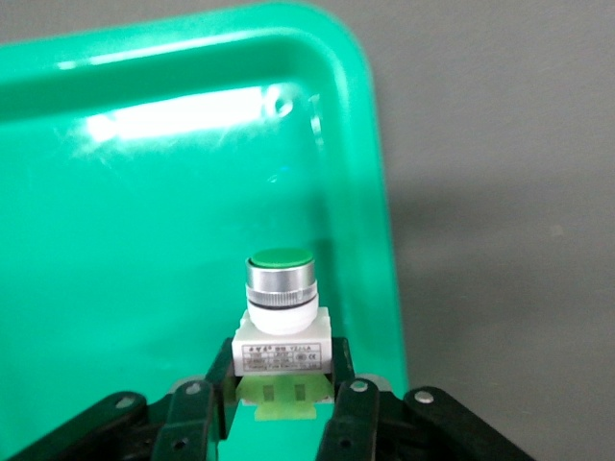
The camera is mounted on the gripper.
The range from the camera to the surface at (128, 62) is 15 centimeters.
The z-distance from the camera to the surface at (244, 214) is 19 centimeters.
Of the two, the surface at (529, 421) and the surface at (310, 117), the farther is the surface at (529, 421).
